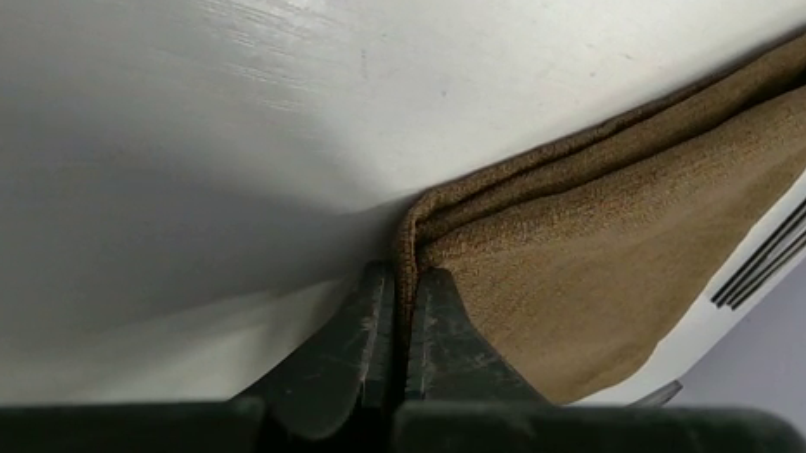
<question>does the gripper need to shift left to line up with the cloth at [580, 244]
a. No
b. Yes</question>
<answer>a.</answer>
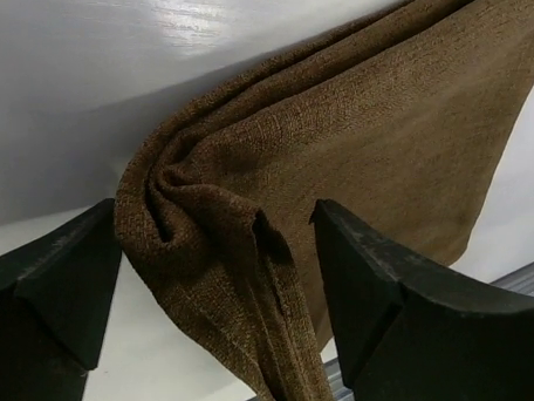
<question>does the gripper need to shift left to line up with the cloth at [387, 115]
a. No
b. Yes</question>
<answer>a.</answer>
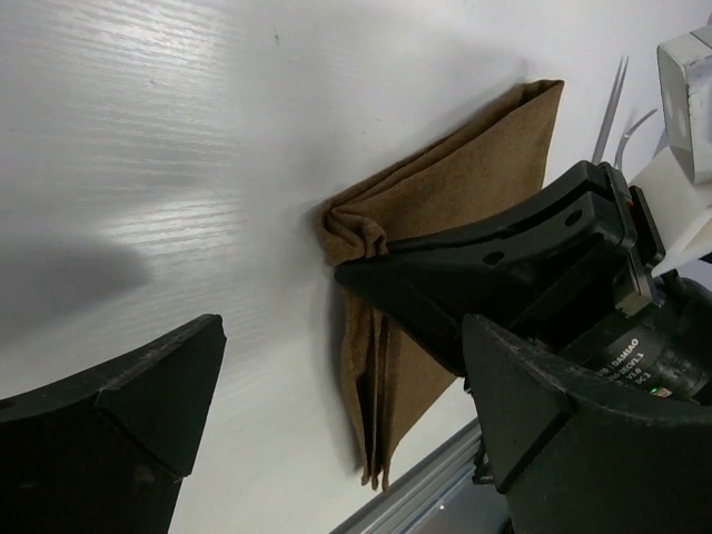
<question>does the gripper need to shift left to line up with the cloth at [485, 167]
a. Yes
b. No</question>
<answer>b.</answer>
